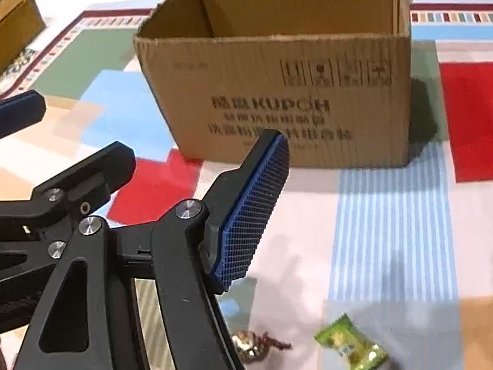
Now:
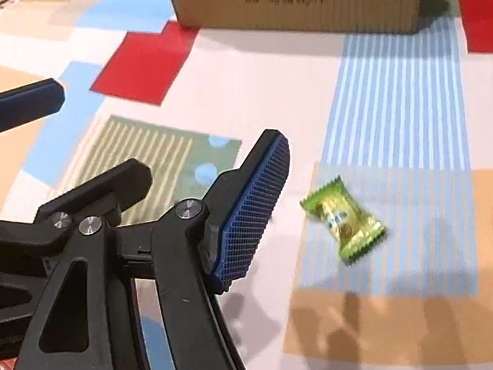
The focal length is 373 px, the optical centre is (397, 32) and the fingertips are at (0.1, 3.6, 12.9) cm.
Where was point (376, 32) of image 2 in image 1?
[370, 167]
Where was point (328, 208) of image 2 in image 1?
[338, 341]
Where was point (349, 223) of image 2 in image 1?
[356, 352]
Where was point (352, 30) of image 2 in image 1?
[347, 166]
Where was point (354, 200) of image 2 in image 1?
[359, 333]
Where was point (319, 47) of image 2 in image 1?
[317, 184]
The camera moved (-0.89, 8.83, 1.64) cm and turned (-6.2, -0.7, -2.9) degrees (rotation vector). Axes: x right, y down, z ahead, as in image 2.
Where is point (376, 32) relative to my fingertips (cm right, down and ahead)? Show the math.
Same point in image 1: (370, 167)
Lens distortion: too large to triangulate
Depth by eye ~ 32.6 cm
Right of the camera = (x - centre x) * depth / focal length = (376 - 397) * 32.6 / 373 = -1.8 cm
Down from the camera = (y - centre y) * depth / focal length = (32 - 32) * 32.6 / 373 = 0.0 cm
Offset = (right, down, depth) - fingertips = (-1.8, 0.0, 32.6) - (0.1, 3.6, 12.9) = (-1.9, -3.6, 19.7) cm
Would the fingertips close on that exact spot? no
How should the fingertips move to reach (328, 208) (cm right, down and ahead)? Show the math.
Same point in image 1: (338, 341)
Lens distortion: too large to triangulate
Depth by eye ~ 19.3 cm
Right of the camera ~ -3.9 cm
Down from the camera ~ 10.0 cm
Offset = (right, down, depth) - fingertips = (-3.9, 10.0, 19.3) - (0.1, 3.6, 12.9) = (-4.0, 6.4, 6.4) cm
Would the fingertips close on that exact spot? no
